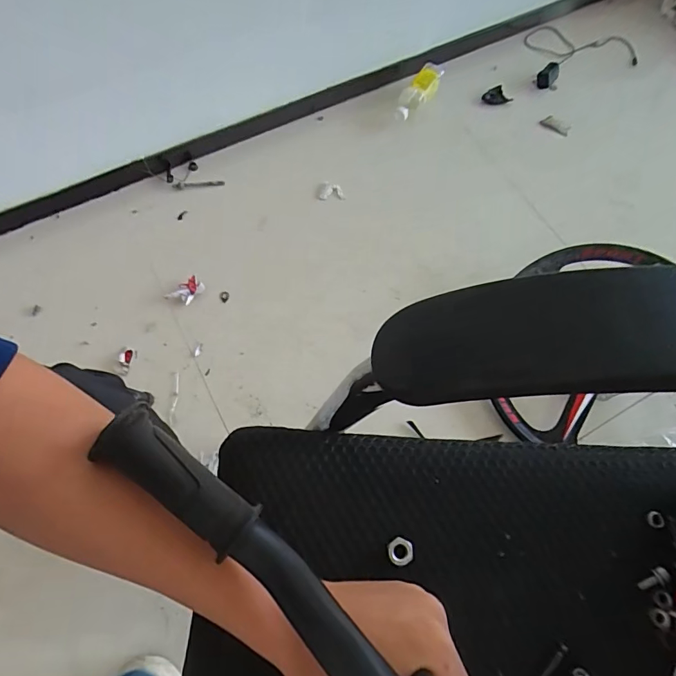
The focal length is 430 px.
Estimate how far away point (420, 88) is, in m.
1.050
